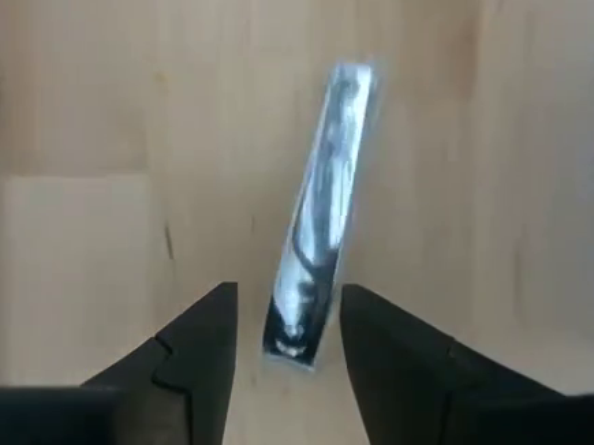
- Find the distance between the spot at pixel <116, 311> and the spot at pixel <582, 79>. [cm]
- ~14.7 cm
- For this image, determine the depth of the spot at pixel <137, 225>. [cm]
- Depth: 12.0 cm.
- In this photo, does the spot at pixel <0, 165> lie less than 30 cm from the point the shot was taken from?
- Yes.
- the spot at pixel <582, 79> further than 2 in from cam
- Yes.
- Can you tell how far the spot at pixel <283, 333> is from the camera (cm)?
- 11.2 cm from the camera.
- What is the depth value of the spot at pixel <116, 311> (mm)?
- About 120 mm.
